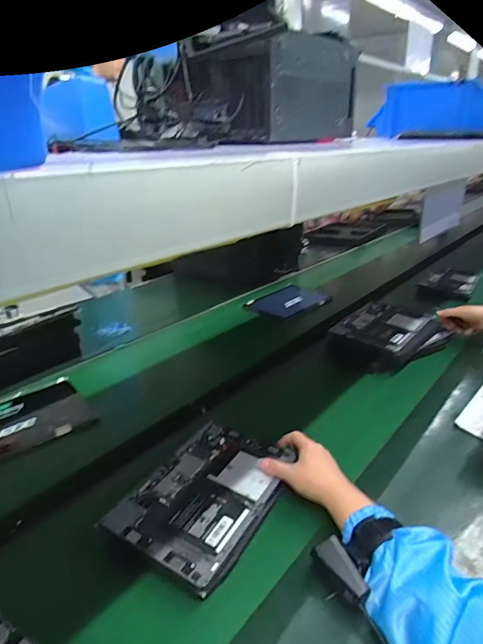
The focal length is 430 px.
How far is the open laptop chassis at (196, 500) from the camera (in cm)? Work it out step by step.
Edges: (292, 452), (192, 591)
Physical size ≈ 24.1 cm
Apparent size = √((292 - 192)² + (591 - 452)²) = 171 px
Distance = focal length · physical size / apparent size = 430 · 24.1 / 171 = 60.6 cm
